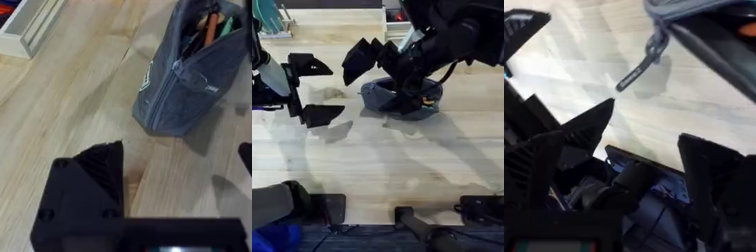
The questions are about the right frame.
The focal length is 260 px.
In this image, the depth of pixel (544, 16) is roughly 0.233 metres.
The estimated distance from pixel (599, 10) to pixel (544, 16) is 0.123 metres.
Pixel (599, 10) lies at roughly 0.338 metres from the camera.
Depth-wise, of pixel (564, 113) and pixel (664, 145), the nearer is pixel (664, 145).
